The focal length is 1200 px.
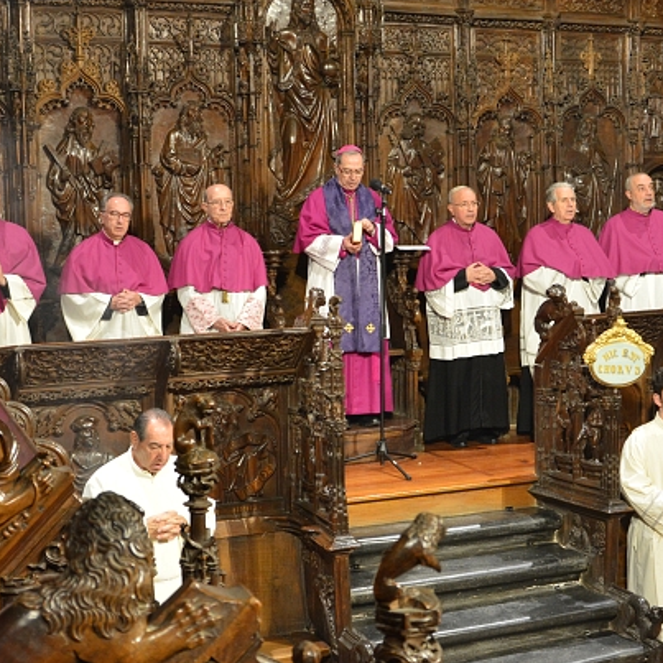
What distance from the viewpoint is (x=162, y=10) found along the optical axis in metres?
9.35

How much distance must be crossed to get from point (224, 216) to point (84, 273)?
1.04m

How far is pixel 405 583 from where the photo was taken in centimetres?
651

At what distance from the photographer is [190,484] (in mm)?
2866

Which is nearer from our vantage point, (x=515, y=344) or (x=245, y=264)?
(x=245, y=264)

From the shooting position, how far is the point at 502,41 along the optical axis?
34.3ft

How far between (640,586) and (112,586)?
5.53 metres

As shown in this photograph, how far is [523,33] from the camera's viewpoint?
34.6ft

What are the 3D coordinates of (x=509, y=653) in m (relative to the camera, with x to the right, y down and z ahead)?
(0.97, 1.76, 6.49)

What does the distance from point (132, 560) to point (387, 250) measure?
6833 mm

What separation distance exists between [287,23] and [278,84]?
1.62ft

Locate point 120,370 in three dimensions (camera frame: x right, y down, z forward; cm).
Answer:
(-112, 21, 636)

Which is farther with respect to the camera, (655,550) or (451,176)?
(451,176)

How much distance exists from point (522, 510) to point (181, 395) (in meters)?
2.41

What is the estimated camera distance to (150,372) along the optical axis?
646cm

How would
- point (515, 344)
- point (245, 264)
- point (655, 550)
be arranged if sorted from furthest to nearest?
point (515, 344) > point (245, 264) > point (655, 550)

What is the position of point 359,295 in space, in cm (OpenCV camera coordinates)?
(20, -26, 870)

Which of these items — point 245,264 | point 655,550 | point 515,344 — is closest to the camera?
point 655,550

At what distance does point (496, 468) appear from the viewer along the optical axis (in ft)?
26.9

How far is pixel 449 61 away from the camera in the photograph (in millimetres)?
10250

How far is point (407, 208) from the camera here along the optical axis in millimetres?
10061

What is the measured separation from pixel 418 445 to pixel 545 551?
1927 mm

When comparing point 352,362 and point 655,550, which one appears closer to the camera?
point 655,550
